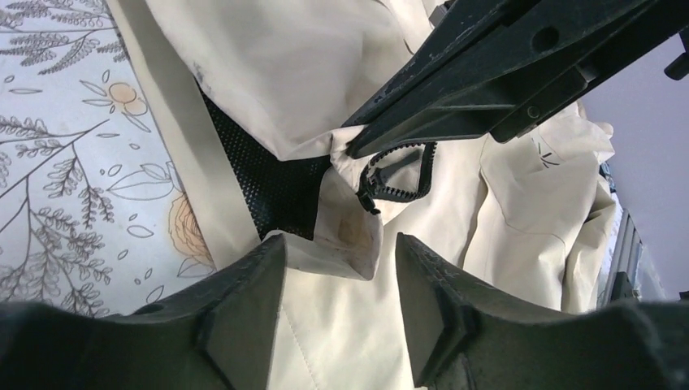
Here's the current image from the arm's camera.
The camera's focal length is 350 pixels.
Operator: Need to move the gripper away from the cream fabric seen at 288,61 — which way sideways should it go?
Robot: right
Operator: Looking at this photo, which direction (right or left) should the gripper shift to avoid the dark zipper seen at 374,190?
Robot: left
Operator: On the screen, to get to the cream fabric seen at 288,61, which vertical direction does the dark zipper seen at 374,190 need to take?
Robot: up
